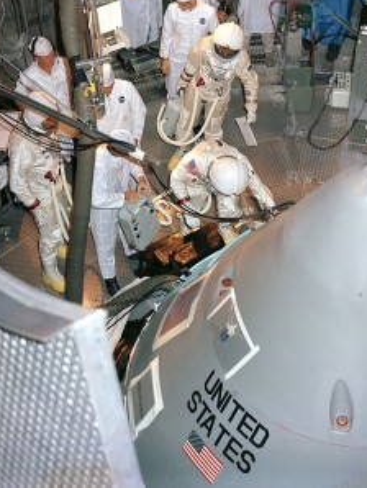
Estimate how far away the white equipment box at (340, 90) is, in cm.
912.1
